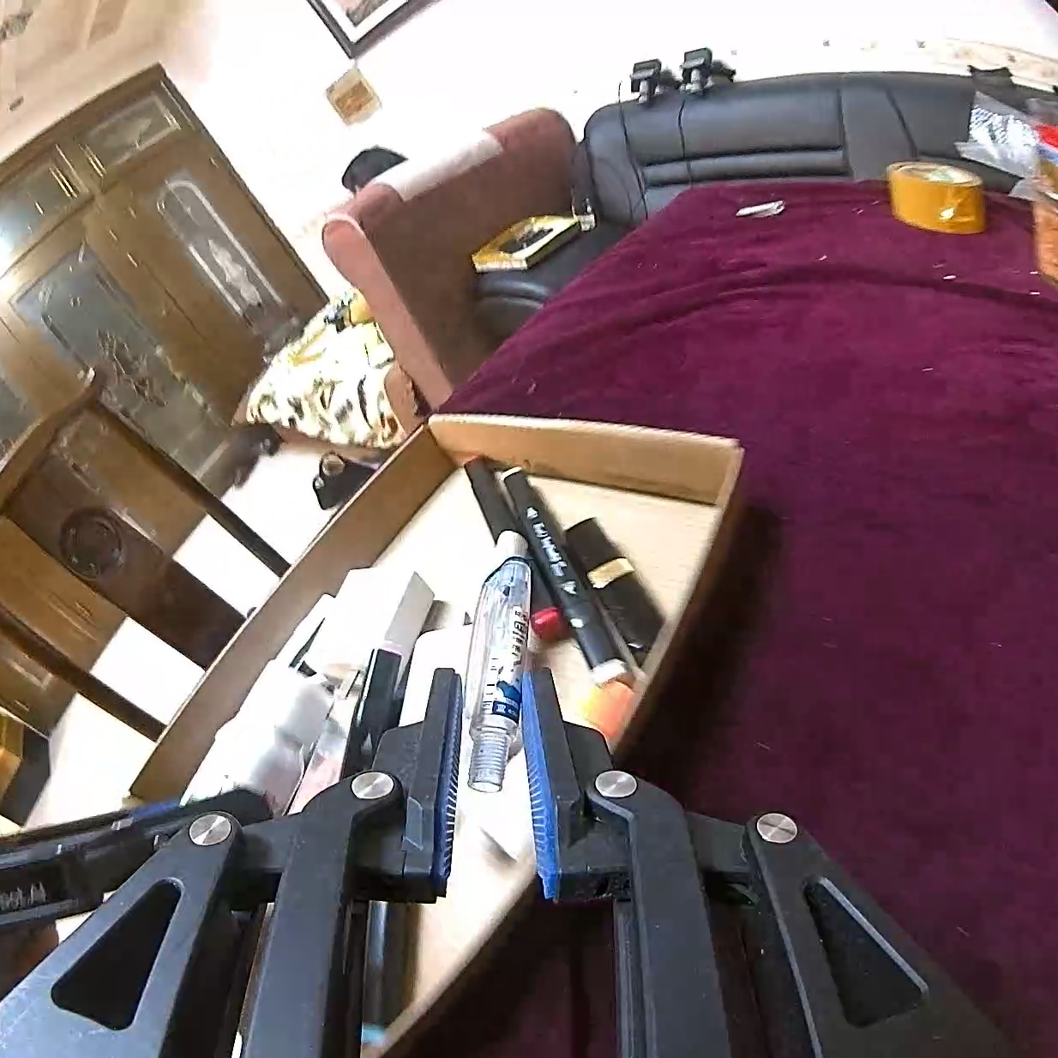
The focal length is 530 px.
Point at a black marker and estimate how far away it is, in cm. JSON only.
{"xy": [544, 536], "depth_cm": 24.2}
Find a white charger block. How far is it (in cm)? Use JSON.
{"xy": [381, 605], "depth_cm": 24.2}
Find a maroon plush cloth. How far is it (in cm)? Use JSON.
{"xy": [915, 741], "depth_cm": 12.8}
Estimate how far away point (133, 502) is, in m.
2.400
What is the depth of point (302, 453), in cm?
251.9
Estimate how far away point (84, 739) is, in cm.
185.3
